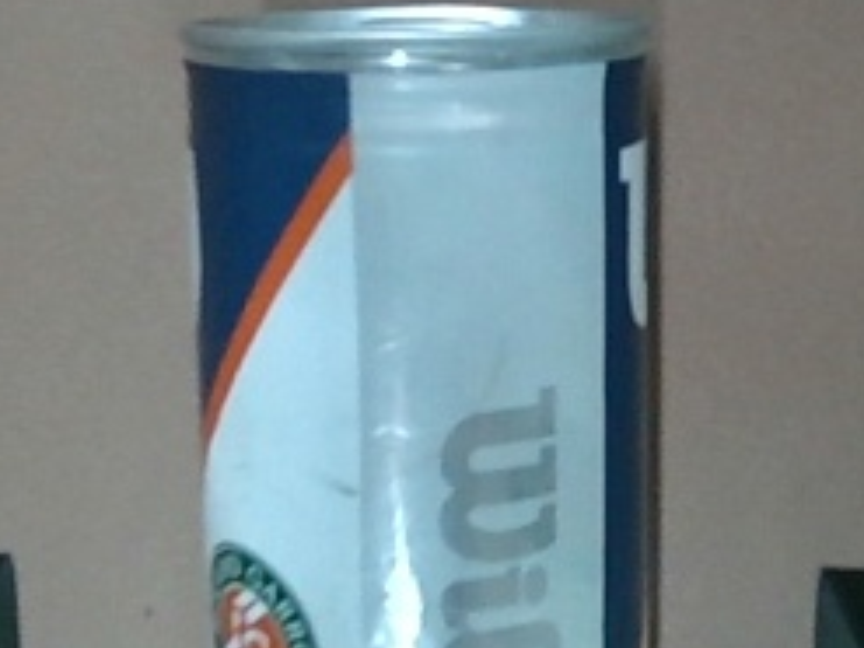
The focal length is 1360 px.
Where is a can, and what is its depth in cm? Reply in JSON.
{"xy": [418, 173], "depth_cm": 18.5}
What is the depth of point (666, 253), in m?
0.259
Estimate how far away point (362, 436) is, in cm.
18.9
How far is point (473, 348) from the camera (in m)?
0.188
